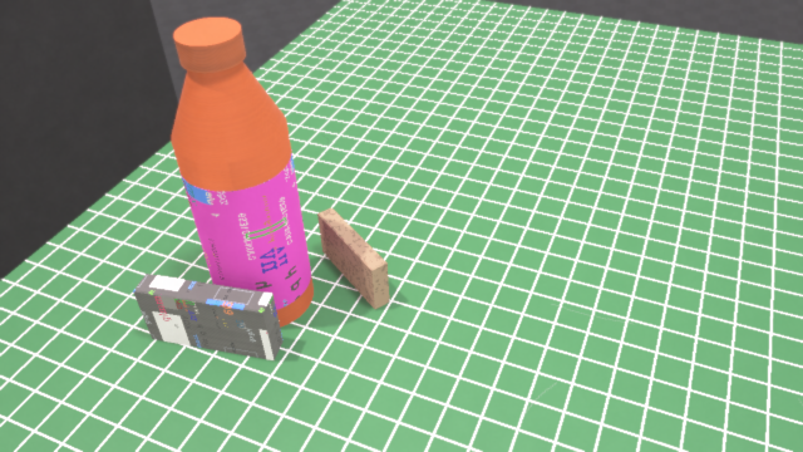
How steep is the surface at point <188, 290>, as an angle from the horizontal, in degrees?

0 deg.

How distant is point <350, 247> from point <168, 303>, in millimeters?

105 millimeters.

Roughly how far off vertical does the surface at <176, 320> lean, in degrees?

0 deg.

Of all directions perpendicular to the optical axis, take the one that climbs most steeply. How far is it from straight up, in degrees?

40 deg.

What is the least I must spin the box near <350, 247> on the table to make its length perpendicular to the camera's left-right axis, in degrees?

33 deg.

